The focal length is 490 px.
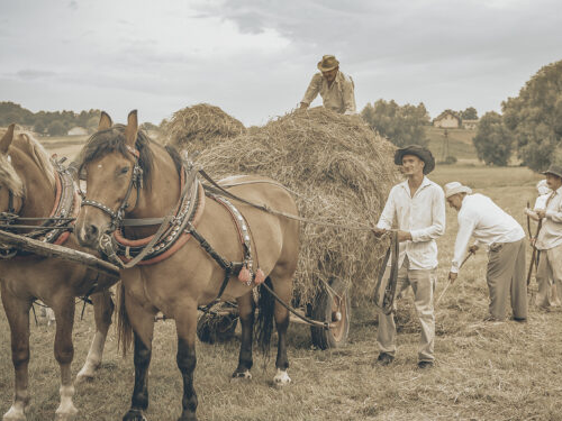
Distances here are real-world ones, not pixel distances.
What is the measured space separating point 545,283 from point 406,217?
151 inches

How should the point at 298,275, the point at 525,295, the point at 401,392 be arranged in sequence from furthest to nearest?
the point at 525,295
the point at 298,275
the point at 401,392

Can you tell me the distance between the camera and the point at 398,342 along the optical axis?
588 centimetres

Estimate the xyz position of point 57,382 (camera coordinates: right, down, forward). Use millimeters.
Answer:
(-2209, 1704, 4881)

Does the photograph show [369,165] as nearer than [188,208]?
No

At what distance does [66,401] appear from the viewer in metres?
4.15

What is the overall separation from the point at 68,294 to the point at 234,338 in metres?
2.78

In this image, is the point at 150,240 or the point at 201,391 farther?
the point at 201,391

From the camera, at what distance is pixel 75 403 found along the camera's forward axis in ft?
14.6

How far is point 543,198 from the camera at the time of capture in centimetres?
765

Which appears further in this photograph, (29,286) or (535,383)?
(535,383)

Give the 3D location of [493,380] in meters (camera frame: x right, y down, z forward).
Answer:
(2.05, 1.63, 4.61)

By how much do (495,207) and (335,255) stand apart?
292 centimetres

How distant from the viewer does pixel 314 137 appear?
5971 millimetres

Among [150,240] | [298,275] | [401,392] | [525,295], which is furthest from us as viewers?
[525,295]

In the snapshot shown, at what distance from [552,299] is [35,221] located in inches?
286

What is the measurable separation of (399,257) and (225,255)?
209 cm

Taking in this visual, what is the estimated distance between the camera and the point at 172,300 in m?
3.58

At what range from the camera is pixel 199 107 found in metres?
7.03

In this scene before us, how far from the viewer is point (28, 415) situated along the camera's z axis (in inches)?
164

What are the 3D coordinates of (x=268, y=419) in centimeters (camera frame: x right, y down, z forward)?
(-11, 174, 404)

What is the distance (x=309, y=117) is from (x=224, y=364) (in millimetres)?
3204

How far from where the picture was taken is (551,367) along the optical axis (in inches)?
195
